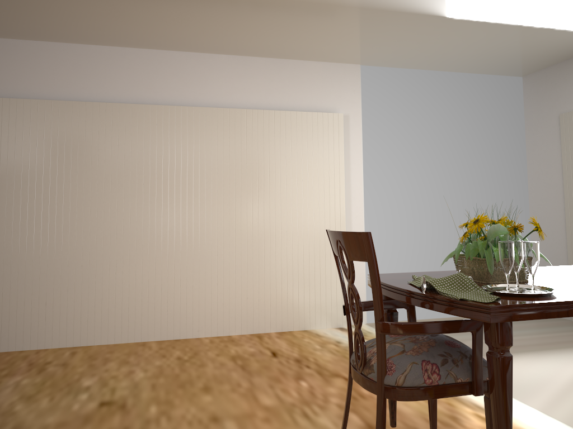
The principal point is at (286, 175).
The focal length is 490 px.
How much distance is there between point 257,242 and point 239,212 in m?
0.30

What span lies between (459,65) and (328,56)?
1330mm

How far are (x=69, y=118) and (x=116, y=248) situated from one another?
112cm

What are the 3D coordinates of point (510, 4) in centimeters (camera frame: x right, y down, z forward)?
(156, -119, 344)

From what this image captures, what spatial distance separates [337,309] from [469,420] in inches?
81.8

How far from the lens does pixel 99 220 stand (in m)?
3.98

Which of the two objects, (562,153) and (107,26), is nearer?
(107,26)

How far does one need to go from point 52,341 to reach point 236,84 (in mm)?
2579

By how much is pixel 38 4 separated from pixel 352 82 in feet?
8.87

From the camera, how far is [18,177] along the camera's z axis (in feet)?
12.7

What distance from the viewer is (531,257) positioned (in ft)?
4.64

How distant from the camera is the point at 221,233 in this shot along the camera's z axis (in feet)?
13.9

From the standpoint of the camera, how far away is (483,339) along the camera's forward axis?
3930 mm

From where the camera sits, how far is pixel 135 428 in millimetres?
2340

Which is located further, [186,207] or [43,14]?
[186,207]

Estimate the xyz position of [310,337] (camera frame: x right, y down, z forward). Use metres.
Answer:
(0.20, 1.34, 4.09)

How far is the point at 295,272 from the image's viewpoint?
14.3 feet

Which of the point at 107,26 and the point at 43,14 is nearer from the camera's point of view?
the point at 43,14

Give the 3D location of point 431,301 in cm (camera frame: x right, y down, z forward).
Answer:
(41, 36, 142)

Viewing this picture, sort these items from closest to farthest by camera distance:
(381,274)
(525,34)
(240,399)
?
(381,274), (240,399), (525,34)

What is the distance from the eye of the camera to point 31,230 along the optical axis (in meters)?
3.85

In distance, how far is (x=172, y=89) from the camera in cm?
429

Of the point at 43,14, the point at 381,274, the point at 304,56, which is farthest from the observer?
the point at 304,56
